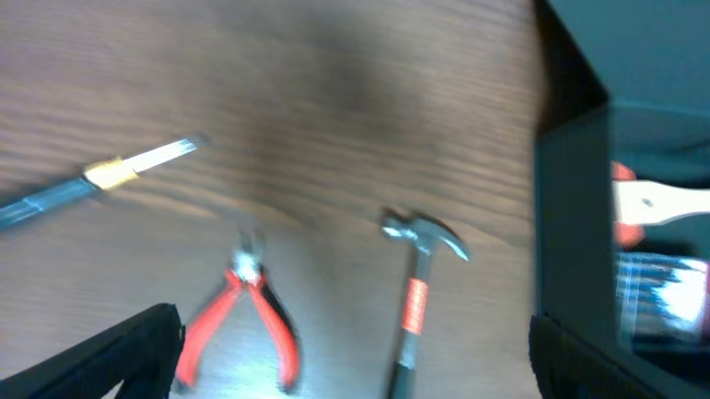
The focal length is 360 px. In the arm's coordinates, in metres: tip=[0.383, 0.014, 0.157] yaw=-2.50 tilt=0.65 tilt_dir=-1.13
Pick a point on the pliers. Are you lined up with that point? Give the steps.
Pliers: pixel (245, 272)
Going straight down, the gripper lands at: (319, 288)
Offset right in the image ~ -0.051 m
Offset up in the image ~ 0.012 m
Image right, in the arm's axes = (cos(yaw), sin(yaw)) = (cos(-2.50), sin(-2.50)) = (-0.801, -0.598)
Image up, in the arm's axes = (-sin(yaw), cos(yaw)) = (0.598, -0.801)
Move = offset right * image right + offset up * image up = -0.051 * (-0.801, -0.598) + 0.012 * (0.598, -0.801) = (0.048, 0.021) m
Goal = tip + move = (0.383, 0.014) + (0.048, 0.021) = (0.431, 0.035) m
Length of the move = sqrt(0.048**2 + 0.021**2) = 0.052 m
Lined up (within 0.02 m)? 0.052 >= 0.02, so no
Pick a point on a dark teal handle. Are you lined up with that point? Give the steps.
Dark teal handle: pixel (33, 205)
Going straight down, the gripper lands at: (319, 288)
Offset right in the image ~ -0.184 m
Offset up in the image ~ 0.051 m
Image right, in the arm's axes = (cos(yaw), sin(yaw)) = (cos(-2.50), sin(-2.50)) = (-0.801, -0.598)
Image up, in the arm's axes = (-sin(yaw), cos(yaw)) = (0.598, -0.801)
Move = offset right * image right + offset up * image up = -0.184 * (-0.801, -0.598) + 0.051 * (0.598, -0.801) = (0.178, 0.069) m
Goal = tip + move = (0.383, 0.014) + (0.178, 0.069) = (0.561, 0.083) m
Length of the move = sqrt(0.178**2 + 0.069**2) = 0.191 m
Lined up (within 0.02 m)? 0.191 >= 0.02, so no
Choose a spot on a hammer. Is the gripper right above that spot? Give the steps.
Hammer: pixel (419, 231)
Going straight down, the gripper lands at: (319, 288)
Offset right in the image ~ 0.072 m
Offset up in the image ~ 0.043 m
Image right, in the arm's axes = (cos(yaw), sin(yaw)) = (cos(-2.50), sin(-2.50)) = (-0.801, -0.598)
Image up, in the arm's axes = (-sin(yaw), cos(yaw)) = (0.598, -0.801)
Move = offset right * image right + offset up * image up = 0.072 * (-0.801, -0.598) + 0.043 * (0.598, -0.801) = (-0.032, -0.077) m
Goal = tip + move = (0.383, 0.014) + (-0.032, -0.077) = (0.351, -0.063) m
Length of the move = sqrt((-0.032)**2 + (-0.077)**2) = 0.083 m
Lined up (within 0.02 m)? 0.083 >= 0.02, so no
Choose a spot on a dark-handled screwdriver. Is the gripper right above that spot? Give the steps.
Dark-handled screwdriver: pixel (109, 173)
Going straight down, the gripper lands at: (319, 288)
Offset right in the image ~ -0.144 m
Offset up in the image ~ 0.075 m
Image right, in the arm's axes = (cos(yaw), sin(yaw)) = (cos(-2.50), sin(-2.50)) = (-0.801, -0.598)
Image up, in the arm's axes = (-sin(yaw), cos(yaw)) = (0.598, -0.801)
Move = offset right * image right + offset up * image up = -0.144 * (-0.801, -0.598) + 0.075 * (0.598, -0.801) = (0.160, 0.026) m
Goal = tip + move = (0.383, 0.014) + (0.160, 0.026) = (0.543, 0.040) m
Length of the move = sqrt(0.160**2 + 0.026**2) = 0.162 m
Lined up (within 0.02 m)? 0.162 >= 0.02, so no
